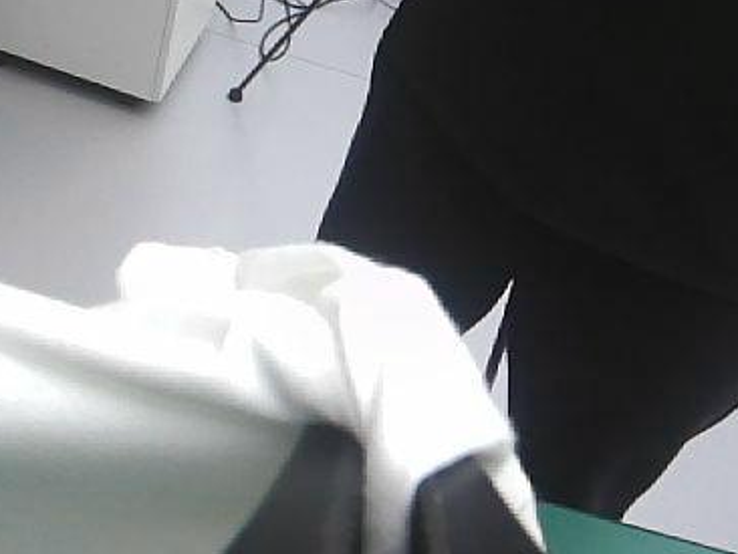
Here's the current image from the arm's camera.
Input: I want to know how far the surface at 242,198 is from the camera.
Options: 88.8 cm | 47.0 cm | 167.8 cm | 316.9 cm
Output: 167.8 cm
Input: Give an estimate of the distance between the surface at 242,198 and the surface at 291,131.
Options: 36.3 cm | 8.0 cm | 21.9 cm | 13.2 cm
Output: 21.9 cm
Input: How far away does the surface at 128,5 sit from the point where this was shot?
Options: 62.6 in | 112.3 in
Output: 62.6 in
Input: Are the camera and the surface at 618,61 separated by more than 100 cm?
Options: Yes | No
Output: No
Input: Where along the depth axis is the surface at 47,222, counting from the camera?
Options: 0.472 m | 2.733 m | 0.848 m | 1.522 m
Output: 1.522 m
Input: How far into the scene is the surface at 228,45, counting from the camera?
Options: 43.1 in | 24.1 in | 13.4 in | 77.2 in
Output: 77.2 in
